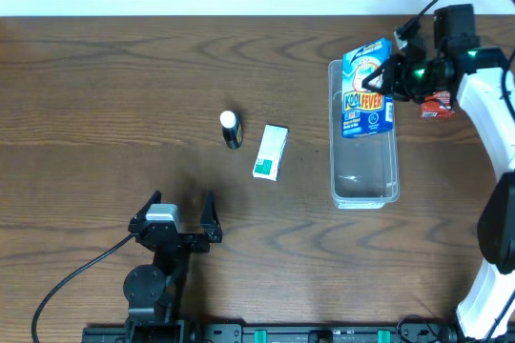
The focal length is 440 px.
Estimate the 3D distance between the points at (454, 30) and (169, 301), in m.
0.586
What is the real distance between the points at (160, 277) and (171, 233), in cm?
11.2
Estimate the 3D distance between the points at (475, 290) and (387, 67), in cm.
39.8
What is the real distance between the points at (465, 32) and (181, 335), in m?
0.622
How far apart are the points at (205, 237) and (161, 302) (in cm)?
15.0
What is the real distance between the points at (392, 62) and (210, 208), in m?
0.394
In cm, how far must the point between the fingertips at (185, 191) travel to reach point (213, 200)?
5.3
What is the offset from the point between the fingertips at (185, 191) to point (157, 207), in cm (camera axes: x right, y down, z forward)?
-4.8, 2.7, 0.0
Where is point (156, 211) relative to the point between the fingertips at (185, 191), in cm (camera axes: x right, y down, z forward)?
-4.9, 3.5, -0.2
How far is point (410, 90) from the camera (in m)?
0.752
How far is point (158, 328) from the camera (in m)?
0.649
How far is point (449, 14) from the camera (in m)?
0.662
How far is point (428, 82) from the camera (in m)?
0.718
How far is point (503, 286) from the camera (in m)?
0.562
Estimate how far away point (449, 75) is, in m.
0.625
